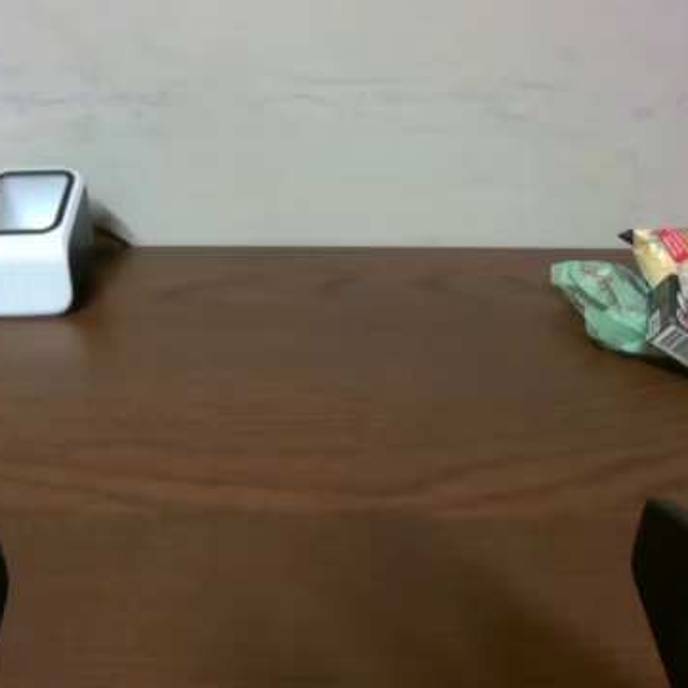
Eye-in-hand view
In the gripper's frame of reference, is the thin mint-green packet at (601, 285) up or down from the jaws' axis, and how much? down: 0.086 m
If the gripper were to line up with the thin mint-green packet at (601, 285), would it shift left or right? right
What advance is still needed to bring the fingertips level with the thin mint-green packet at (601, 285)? roughly 0.376 m
